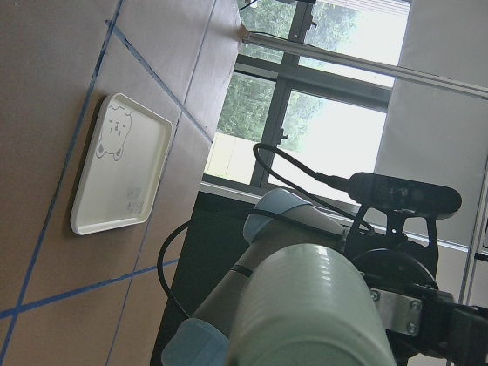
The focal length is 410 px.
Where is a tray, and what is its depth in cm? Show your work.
Location: (131, 141)
Edges: (106, 229), (140, 105)
Apparent size = sqrt((140 - 106)^2 + (229 - 105)^2) = 129 px
True size ≈ 22.2 cm
Depth = focal length * true size / apparent size = 410 * 22.2 / 129 = 70.6 cm
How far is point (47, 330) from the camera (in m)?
0.597
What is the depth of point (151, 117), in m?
0.774
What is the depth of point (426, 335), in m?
0.233
